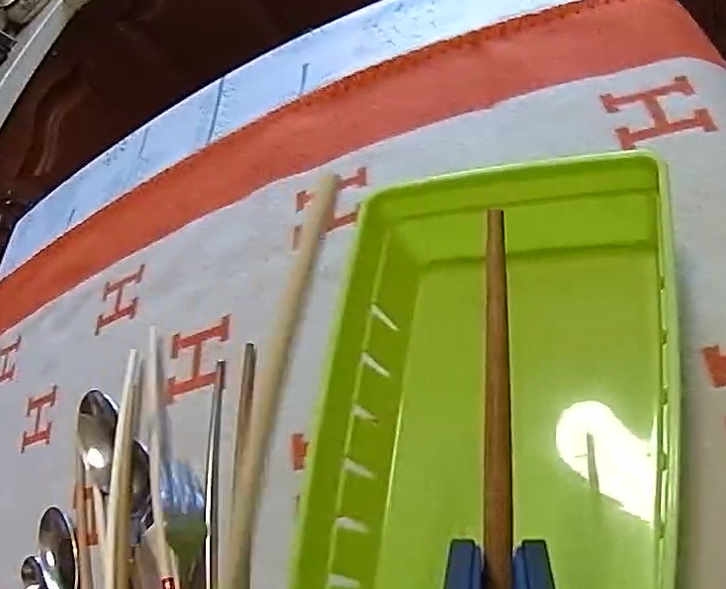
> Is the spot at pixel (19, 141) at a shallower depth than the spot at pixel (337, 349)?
No.
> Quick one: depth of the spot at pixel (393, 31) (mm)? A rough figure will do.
414 mm.
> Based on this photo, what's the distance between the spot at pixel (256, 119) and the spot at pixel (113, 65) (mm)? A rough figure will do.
738 mm.
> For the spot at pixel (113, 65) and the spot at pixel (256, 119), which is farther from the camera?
The spot at pixel (113, 65).
